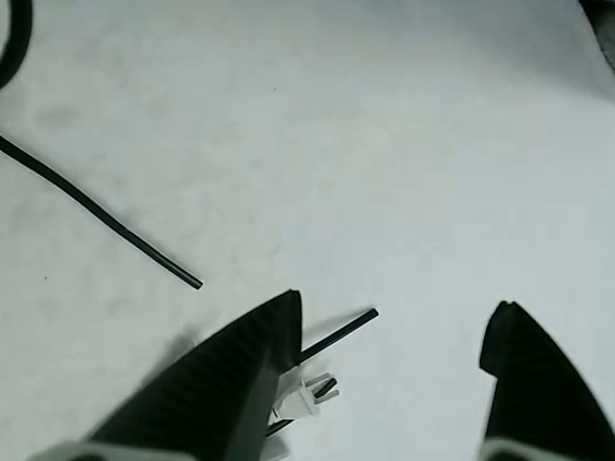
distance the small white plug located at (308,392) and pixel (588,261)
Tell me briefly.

Around 26.1 cm.

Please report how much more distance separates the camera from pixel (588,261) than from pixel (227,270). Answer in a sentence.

Depth difference is 12.4 cm.

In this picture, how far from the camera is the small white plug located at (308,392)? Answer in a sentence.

The camera is 31.9 cm from the small white plug located at (308,392).

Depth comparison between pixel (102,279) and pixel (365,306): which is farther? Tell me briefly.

Pixel (365,306).

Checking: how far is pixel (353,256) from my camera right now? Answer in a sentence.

It's 31.9 cm away.

